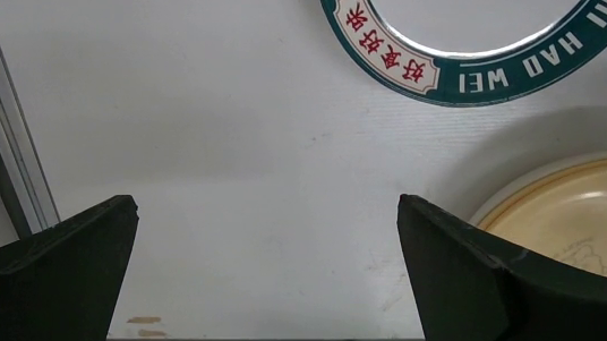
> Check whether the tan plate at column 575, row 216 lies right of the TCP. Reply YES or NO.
YES.
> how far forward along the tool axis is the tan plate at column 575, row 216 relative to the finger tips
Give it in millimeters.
~85 mm.
